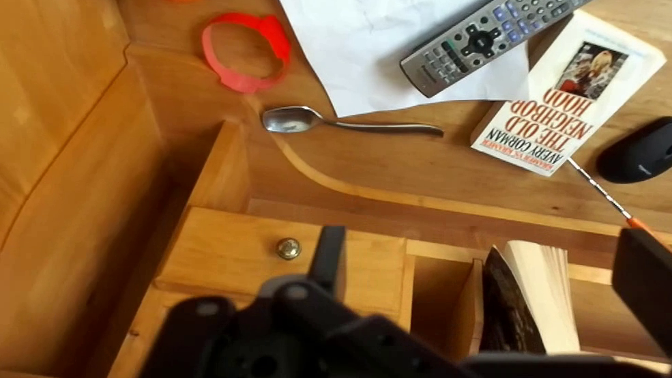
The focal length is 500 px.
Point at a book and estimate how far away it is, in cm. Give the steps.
Pixel: (597, 63)
Endpoints: (492, 156), (619, 29)
Span in pixels = sqrt((619 - 492)**2 + (156 - 29)**2) = 180 px
Physical span ~ 17.8 cm
Distance from the camera = focal length * physical span / span in pixels = 500 * 17.8 / 180 = 49.4 cm
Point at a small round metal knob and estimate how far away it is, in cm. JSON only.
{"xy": [288, 244], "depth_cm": 43.6}
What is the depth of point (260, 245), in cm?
44.8
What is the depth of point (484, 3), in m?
0.439
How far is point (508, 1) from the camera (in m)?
0.426
